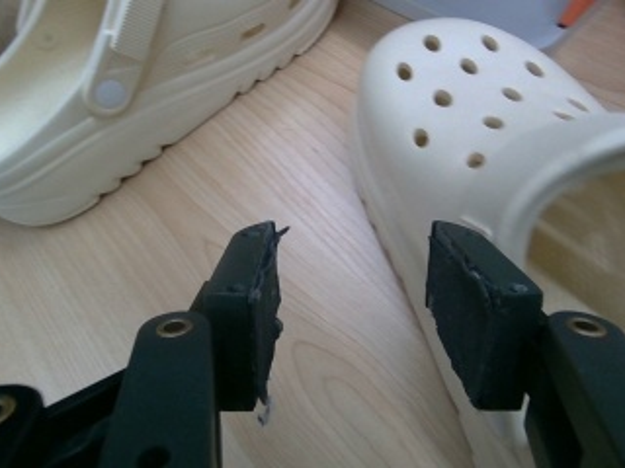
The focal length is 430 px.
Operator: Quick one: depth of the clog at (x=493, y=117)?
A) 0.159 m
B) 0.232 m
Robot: A
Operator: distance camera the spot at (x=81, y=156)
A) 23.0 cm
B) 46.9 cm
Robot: A
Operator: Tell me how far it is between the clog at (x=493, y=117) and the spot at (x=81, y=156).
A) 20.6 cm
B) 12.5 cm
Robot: A
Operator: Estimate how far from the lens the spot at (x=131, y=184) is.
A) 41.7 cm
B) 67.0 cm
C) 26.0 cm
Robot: C
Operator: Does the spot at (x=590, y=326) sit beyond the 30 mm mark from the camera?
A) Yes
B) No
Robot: A
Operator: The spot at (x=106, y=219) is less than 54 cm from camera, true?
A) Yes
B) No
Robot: A
